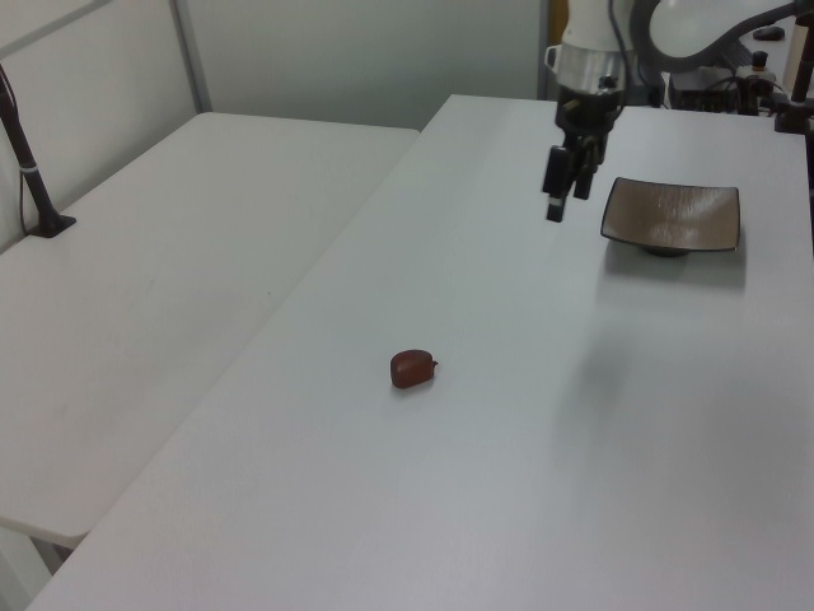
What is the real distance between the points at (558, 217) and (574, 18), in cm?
24.3
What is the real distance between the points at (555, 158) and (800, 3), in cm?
30.5
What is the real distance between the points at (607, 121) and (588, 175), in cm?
11.7
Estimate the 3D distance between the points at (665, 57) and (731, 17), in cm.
7.1
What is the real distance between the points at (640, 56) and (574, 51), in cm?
10.2
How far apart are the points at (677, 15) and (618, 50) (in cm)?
12.6
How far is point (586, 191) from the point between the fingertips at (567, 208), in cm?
4.5
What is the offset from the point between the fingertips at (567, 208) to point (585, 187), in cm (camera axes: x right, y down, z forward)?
2.9, -3.1, 2.0
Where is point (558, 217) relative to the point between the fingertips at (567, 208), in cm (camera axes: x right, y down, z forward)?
-2.1, 1.7, -4.3
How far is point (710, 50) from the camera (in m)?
0.796
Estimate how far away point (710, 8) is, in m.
0.772
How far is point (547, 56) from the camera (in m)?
1.005
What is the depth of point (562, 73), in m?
0.939
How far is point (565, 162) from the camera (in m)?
0.951
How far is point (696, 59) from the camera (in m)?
0.802
